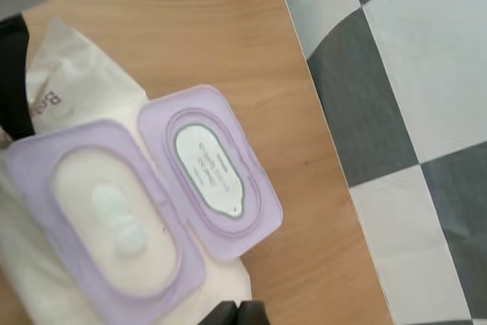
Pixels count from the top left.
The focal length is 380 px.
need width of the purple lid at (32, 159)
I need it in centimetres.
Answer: 6.4 cm
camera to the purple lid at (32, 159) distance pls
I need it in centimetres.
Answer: 18.4 cm
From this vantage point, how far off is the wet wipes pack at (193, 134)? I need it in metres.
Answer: 0.247 m
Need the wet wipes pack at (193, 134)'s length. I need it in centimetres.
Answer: 11.0 cm
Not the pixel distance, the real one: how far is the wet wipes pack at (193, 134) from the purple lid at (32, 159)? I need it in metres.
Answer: 0.093 m
